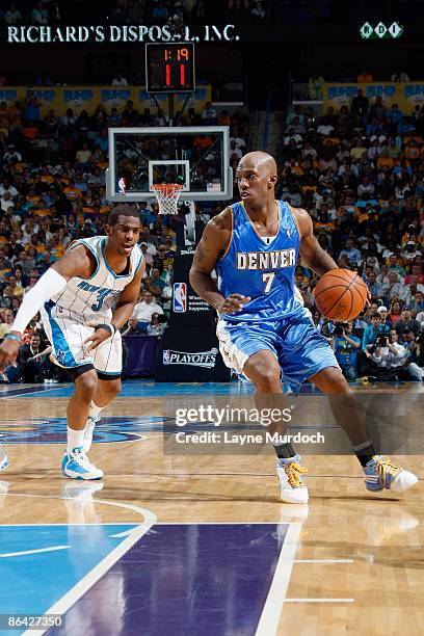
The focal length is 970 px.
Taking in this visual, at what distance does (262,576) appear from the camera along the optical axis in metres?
4.06

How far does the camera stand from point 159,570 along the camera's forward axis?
418 centimetres

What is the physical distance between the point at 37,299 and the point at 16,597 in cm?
236

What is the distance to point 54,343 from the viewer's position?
6828 millimetres

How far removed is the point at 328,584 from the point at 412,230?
16735 mm

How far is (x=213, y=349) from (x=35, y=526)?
11.9m

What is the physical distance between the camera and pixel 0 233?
21.1m

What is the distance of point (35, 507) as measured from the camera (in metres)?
5.68

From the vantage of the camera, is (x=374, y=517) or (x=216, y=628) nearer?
(x=216, y=628)

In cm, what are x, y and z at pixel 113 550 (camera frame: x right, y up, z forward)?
(-46, -109, 455)

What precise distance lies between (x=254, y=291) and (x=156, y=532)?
6.03 feet

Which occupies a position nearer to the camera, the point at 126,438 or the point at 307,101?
the point at 126,438

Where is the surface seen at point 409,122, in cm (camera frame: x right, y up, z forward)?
(490, 484, 2405)

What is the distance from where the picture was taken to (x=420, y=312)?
1716 centimetres

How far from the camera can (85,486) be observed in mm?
6469

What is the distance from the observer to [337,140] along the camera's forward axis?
2367 cm

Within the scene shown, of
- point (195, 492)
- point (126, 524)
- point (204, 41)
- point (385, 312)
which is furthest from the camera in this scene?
point (204, 41)

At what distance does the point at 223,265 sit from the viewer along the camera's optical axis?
6230mm

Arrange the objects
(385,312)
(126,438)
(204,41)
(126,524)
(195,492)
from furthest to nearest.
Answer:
(204,41) → (385,312) → (126,438) → (195,492) → (126,524)

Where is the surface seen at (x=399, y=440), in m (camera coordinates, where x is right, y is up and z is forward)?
(1.72, -1.12, 8.94)

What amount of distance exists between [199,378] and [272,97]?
12.4 metres

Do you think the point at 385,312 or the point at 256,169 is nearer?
the point at 256,169

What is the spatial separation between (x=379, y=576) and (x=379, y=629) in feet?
2.41
